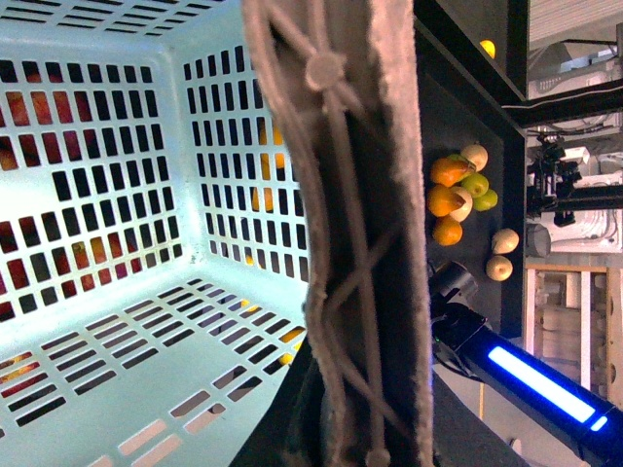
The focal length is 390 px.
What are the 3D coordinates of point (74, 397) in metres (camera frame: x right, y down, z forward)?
(-0.144, 0.097, 0.235)

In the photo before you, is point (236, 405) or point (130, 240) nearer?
point (236, 405)

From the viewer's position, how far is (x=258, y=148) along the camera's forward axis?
29.3 cm

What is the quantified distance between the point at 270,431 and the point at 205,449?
0.525 feet

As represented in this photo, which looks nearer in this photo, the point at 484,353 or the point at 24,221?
the point at 24,221

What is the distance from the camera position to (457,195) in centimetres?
91.4

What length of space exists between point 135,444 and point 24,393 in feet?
0.29

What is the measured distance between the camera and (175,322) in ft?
0.99

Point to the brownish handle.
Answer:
[360,244]

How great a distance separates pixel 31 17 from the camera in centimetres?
22.5

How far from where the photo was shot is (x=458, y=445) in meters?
0.06

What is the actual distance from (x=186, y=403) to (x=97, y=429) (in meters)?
0.05

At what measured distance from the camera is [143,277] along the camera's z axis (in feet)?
1.09

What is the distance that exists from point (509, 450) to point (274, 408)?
0.04 metres

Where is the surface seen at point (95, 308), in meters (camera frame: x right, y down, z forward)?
(-0.171, 0.056, 0.307)

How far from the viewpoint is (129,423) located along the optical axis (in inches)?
8.62

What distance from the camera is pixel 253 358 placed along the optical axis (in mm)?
264
